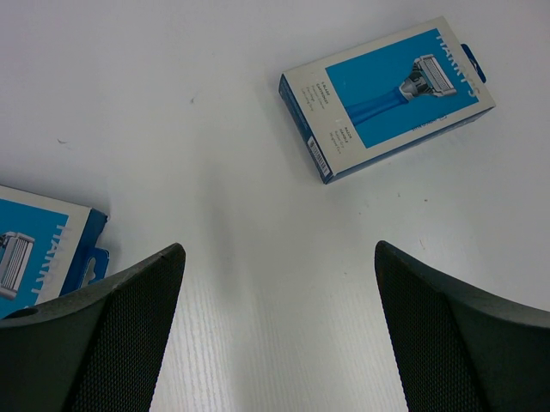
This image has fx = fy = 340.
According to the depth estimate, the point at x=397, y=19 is 38.5 centimeters from the camera.
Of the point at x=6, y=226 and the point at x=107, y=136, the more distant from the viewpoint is the point at x=107, y=136.
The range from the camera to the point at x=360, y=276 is 32.5 centimeters.
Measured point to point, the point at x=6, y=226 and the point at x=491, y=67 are 51.1 centimeters apart.
